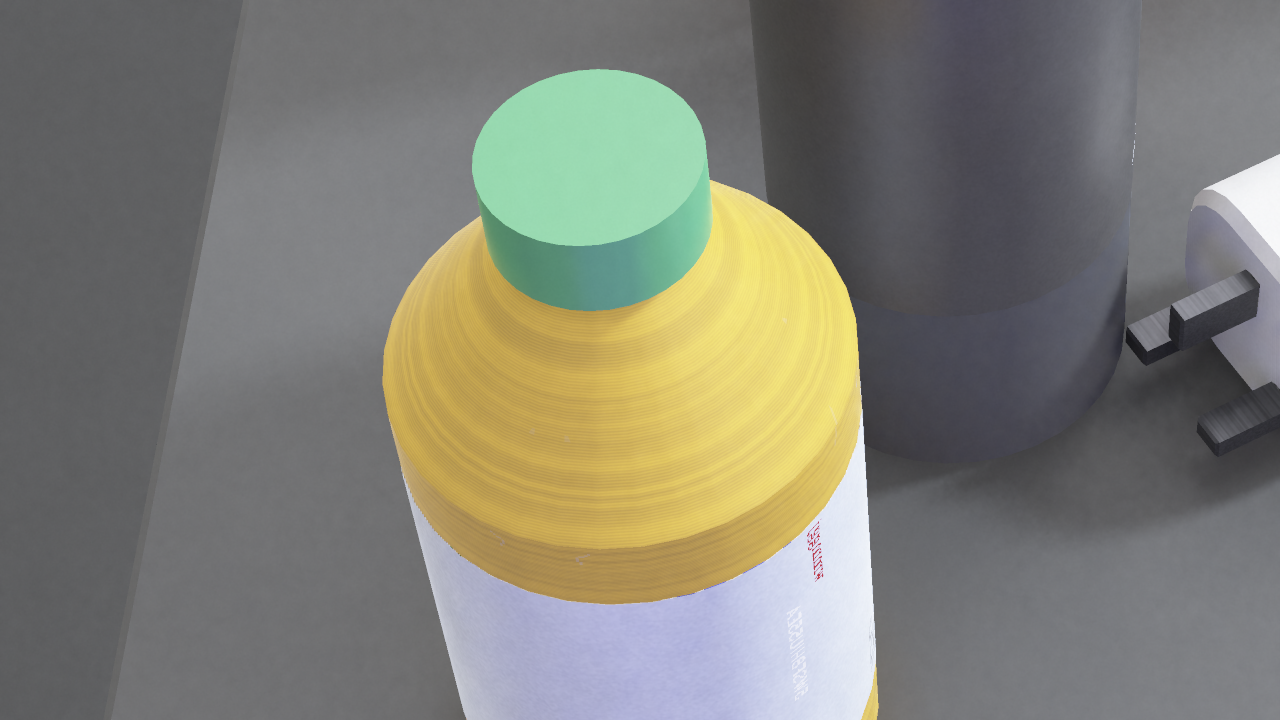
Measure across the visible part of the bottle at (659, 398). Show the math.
True size ≈ 6.4 cm
Endpoints: (388, 414), (860, 387)
Size in pixels = √((860 − 388)² + (414 − 387)²) = 473 px
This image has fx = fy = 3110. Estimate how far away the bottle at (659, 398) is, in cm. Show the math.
Depth = focal length × true size ÷ size in pixels = 3110 × 6.4 ÷ 473 = 42.1 cm
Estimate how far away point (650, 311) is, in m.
0.401
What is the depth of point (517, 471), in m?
0.409
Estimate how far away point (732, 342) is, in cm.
40.7
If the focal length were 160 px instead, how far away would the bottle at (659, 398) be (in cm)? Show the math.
Depth = focal length × true size ÷ size in pixels = 160 × 6.4 ÷ 473 = 2.2 cm
